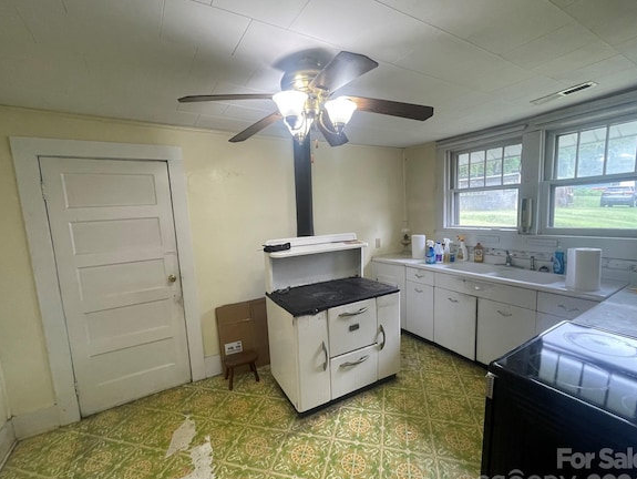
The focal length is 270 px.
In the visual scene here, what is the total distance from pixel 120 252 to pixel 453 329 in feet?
9.85

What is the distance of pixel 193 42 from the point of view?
1214 mm

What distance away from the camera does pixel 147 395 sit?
226 cm

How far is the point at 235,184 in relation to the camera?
101 inches

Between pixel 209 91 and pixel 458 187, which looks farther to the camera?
pixel 458 187

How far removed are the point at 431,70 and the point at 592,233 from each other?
1975 millimetres

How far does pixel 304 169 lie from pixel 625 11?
194 centimetres

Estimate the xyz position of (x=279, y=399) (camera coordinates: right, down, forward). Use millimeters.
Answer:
(-312, 1289, 2147)

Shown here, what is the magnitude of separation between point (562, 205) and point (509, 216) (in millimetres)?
432

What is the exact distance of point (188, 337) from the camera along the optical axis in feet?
7.88

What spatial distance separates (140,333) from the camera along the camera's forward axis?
7.28ft

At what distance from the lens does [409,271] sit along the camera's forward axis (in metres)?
2.98

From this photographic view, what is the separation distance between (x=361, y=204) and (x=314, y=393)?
2.17 m

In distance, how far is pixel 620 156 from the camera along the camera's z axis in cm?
213

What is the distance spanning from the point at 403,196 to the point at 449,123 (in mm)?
1254

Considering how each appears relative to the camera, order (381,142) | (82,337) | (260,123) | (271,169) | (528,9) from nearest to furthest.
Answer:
1. (528,9)
2. (260,123)
3. (82,337)
4. (271,169)
5. (381,142)

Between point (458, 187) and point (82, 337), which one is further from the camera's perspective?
point (458, 187)

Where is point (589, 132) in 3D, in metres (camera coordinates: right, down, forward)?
(2.23, -0.87, 2.28)

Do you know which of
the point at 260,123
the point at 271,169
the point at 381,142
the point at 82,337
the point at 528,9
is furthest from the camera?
the point at 381,142

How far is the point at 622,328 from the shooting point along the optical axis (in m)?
1.31

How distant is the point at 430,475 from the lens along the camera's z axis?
4.88ft

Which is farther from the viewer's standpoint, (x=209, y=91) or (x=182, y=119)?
(x=182, y=119)

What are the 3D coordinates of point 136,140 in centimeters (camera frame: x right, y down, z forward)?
(-143, -78, 216)
